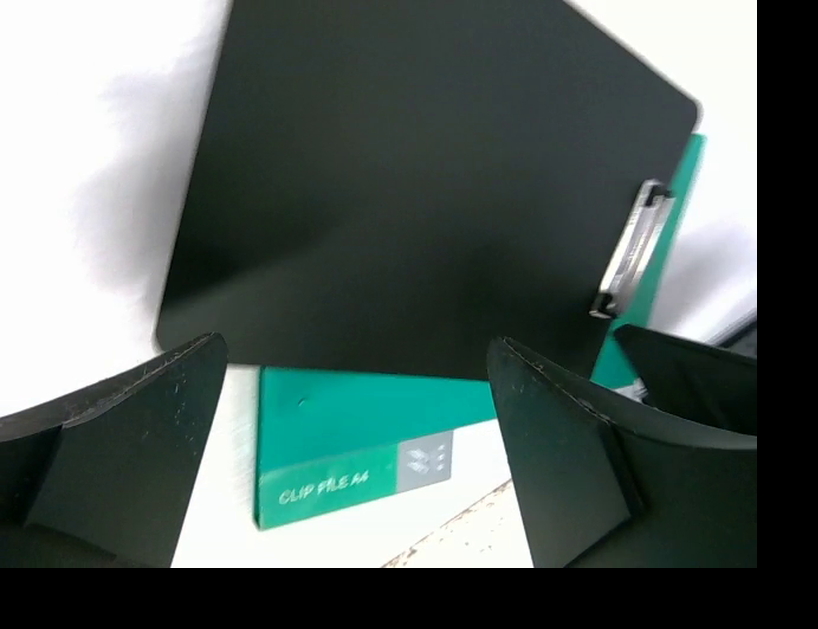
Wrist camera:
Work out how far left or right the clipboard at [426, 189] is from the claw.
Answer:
Roughly 32 mm right.
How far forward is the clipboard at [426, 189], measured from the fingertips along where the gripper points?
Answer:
About 109 mm, forward only.
